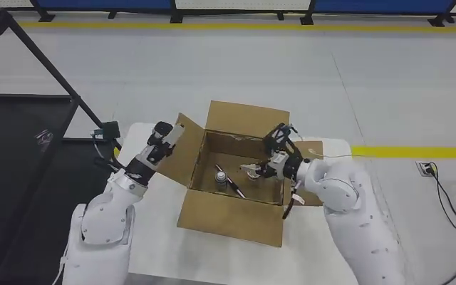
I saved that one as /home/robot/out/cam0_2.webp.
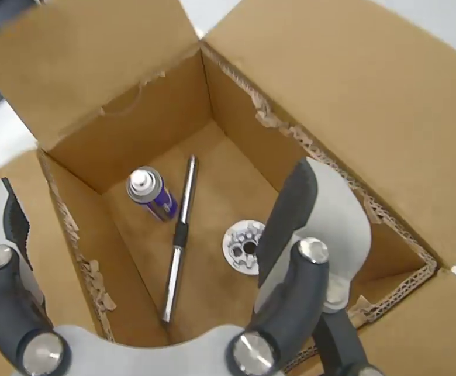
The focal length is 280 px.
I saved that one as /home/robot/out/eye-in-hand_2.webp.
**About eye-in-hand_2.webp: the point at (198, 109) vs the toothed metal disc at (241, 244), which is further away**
The point at (198, 109)

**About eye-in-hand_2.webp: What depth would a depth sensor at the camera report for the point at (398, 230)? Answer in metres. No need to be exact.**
About 0.23 m

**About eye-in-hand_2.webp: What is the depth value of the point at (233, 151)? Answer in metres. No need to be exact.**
About 0.44 m

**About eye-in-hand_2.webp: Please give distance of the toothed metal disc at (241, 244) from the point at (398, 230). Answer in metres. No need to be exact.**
About 0.15 m

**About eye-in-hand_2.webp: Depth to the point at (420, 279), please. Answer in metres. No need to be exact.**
About 0.23 m

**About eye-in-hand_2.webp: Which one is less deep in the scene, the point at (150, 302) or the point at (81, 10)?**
The point at (81, 10)

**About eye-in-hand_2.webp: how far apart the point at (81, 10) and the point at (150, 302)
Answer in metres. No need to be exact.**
About 0.35 m

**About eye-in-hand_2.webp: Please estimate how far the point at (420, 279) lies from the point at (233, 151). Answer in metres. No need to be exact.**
About 0.27 m

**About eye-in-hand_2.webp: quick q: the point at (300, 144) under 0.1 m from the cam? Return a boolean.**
False

